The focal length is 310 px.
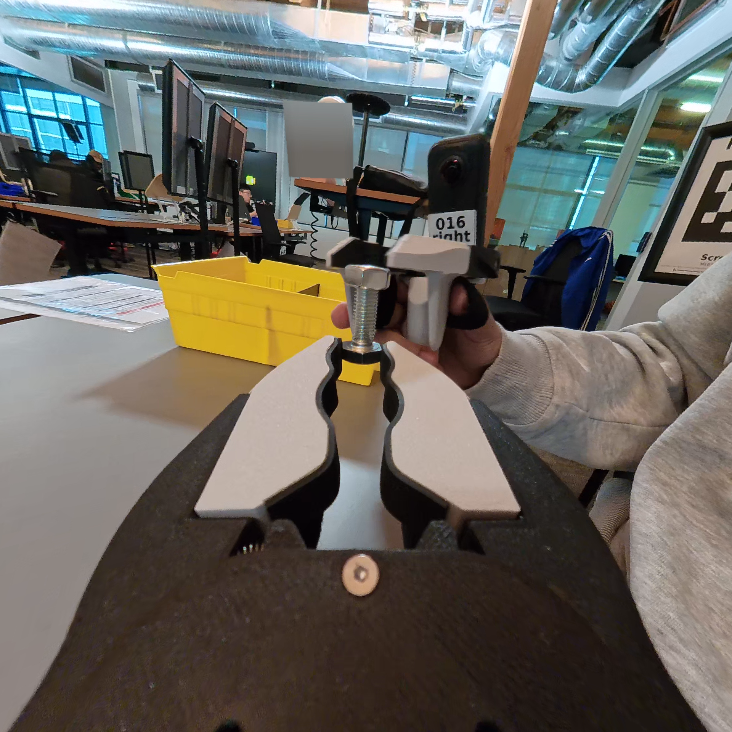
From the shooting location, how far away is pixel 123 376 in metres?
0.33

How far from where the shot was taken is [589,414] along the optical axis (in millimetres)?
272

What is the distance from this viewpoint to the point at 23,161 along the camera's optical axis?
2.42 meters

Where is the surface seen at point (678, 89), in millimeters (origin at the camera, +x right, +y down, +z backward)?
(2837, -2505, -2785)

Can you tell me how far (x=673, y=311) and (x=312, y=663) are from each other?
0.40m

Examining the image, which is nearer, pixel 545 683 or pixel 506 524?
pixel 545 683

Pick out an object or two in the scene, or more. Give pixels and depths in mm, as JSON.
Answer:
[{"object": "bolt", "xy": [365, 305], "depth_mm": 122}, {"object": "yellow bin", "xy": [253, 305], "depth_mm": 357}, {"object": "grey table", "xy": [99, 400], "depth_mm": 285}, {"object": "nut", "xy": [361, 352], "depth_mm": 127}]

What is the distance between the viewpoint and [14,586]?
148 mm

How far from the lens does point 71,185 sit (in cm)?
249.0

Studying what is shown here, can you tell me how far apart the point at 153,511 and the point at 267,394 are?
4.1 centimetres

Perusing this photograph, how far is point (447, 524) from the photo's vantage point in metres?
0.06

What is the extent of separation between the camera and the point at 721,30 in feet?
6.76

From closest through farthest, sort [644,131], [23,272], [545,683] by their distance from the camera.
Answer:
[545,683] → [23,272] → [644,131]

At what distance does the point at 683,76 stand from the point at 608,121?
155.0 cm

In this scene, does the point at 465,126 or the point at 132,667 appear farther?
the point at 465,126

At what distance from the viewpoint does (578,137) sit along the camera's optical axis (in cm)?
451.3

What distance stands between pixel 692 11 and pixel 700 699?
4.35 m

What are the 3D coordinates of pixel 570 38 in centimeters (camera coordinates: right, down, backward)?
(177.6, -284.5, -266.6)
